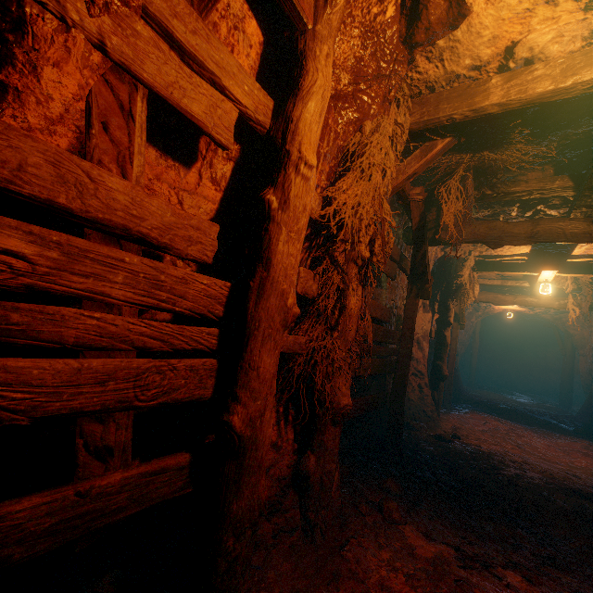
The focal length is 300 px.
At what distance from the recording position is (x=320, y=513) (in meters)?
2.58

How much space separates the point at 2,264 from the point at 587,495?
6607 millimetres

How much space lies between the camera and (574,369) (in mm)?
15109

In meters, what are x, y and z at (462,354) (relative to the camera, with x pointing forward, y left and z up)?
(17.42, -9.77, -3.40)

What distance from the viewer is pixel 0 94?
105cm

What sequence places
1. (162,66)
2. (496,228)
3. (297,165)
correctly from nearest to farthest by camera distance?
1. (162,66)
2. (297,165)
3. (496,228)

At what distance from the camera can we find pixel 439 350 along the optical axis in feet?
25.8

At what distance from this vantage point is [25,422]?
112 cm

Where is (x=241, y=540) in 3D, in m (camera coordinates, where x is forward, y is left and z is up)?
(1.75, 0.32, -1.44)

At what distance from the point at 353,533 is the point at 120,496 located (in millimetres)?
2261

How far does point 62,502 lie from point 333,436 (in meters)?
1.95

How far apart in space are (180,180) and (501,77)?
2936mm

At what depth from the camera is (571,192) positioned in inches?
152

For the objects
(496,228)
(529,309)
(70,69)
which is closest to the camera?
(70,69)

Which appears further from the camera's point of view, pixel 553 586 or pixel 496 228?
pixel 496 228

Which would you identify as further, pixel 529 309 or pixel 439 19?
pixel 529 309

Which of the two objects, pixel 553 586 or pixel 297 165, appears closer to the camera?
pixel 297 165

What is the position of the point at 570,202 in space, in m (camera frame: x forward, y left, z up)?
(4.43, -4.09, 1.41)

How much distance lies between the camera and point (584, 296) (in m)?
7.89

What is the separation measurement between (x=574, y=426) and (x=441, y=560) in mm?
12005

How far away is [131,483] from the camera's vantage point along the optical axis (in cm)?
144

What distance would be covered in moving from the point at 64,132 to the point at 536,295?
1172cm

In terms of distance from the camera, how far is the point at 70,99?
1.20m
